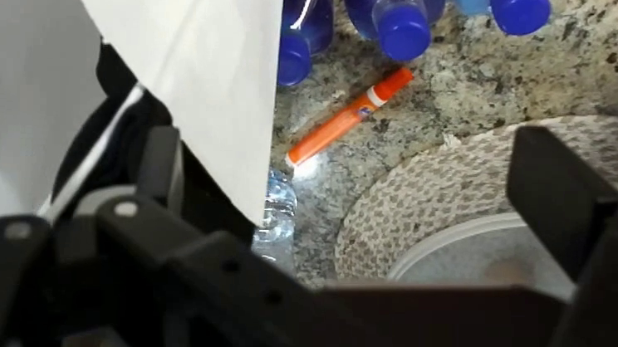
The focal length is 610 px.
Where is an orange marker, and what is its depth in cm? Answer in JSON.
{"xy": [375, 98], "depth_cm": 46.1}
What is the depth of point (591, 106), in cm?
46.8
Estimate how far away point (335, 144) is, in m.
0.517
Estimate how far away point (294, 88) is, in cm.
48.0
